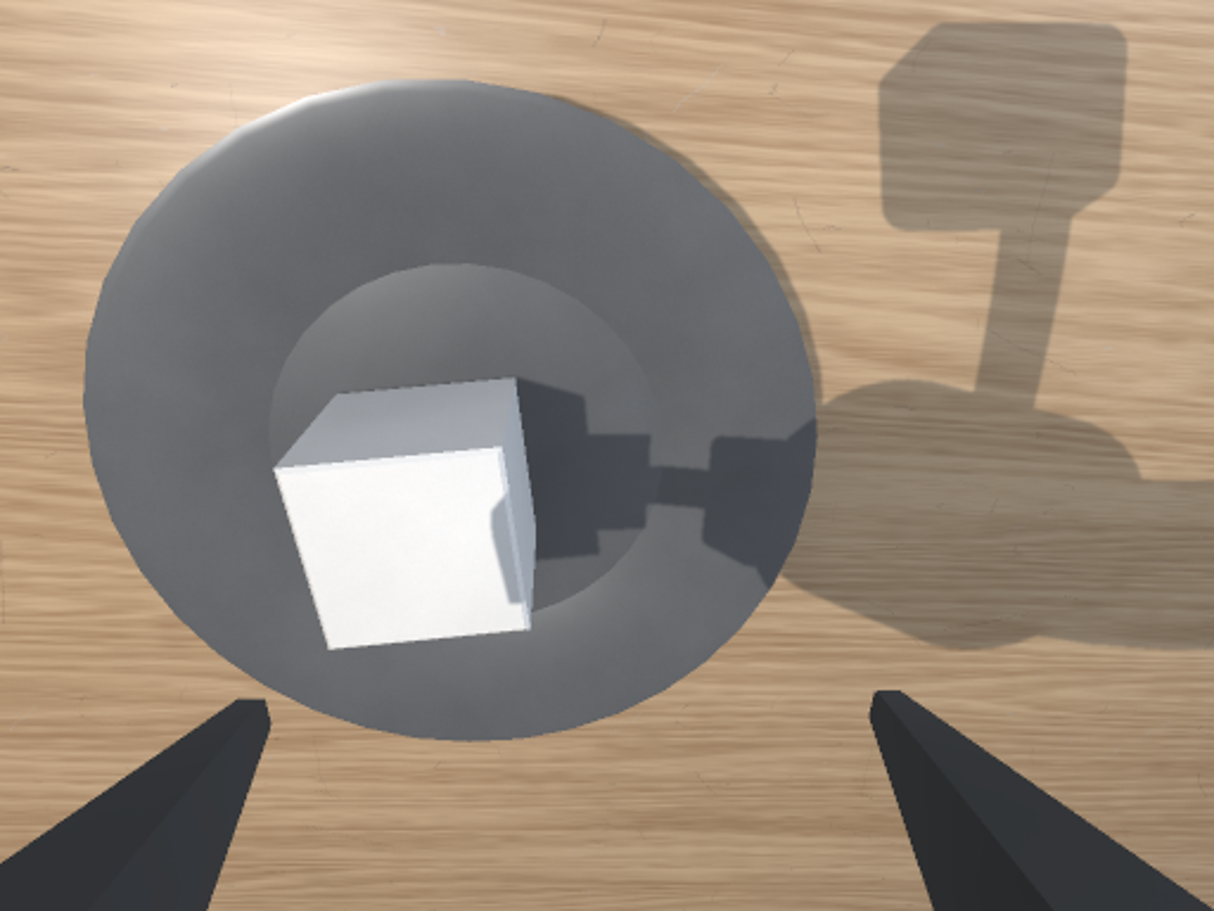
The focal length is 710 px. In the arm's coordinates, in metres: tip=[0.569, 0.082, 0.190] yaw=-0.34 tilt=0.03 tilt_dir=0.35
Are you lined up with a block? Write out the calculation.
Block: at (413, 513)
Spot straight below the gripper: (568, 404)
Offset right in the image ≈ -0.042 m
Offset up in the image ≈ -0.010 m
Image right, in the arm's axes = (cos(yaw), sin(yaw)) = (cos(-0.34), sin(-0.34)) = (0.943, -0.333)
Image up, in the arm's axes = (-sin(yaw), cos(yaw)) = (0.333, 0.943)
Move = offset right · image right + offset up · image up = -0.042 · (0.943, -0.333) + (-0.010) · (0.333, 0.943) = (-0.043, 0.005) m
Target = tip + move = (0.569, 0.082) + (-0.043, 0.005) = (0.526, 0.087) m
Distance to move = √((-0.043)² + 0.005²) = 0.043 m
Lined up (within 0.02 m)? 0.043 ≥ 0.02, so no
